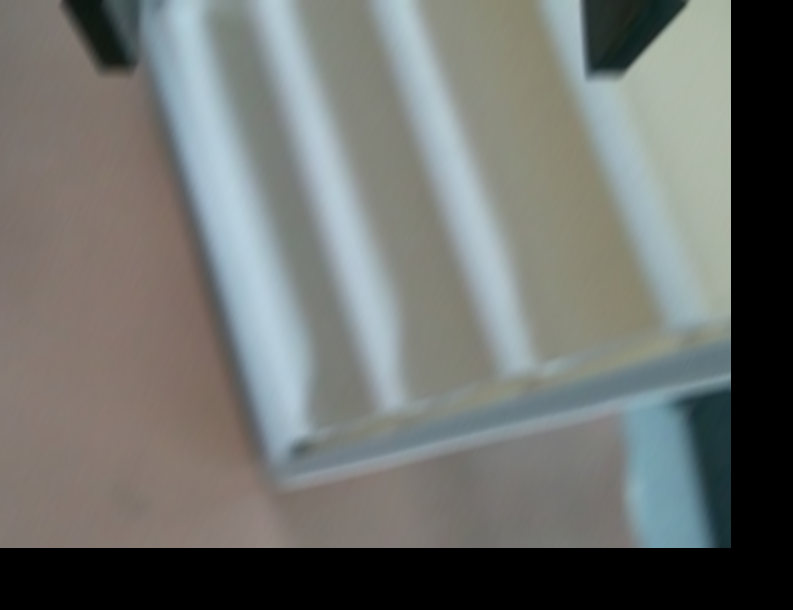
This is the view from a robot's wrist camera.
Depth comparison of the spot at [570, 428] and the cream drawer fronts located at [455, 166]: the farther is the spot at [570, 428].
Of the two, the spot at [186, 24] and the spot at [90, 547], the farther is the spot at [186, 24].
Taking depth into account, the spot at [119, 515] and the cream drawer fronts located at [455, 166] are 20.8 cm apart.
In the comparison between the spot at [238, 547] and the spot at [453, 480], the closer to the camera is the spot at [238, 547].
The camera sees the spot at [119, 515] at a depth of 32.1 cm.
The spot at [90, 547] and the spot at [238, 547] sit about 7.9 cm from each other.
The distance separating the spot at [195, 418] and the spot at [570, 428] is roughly 37.6 cm.
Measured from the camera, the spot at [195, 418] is 36.8 cm away.
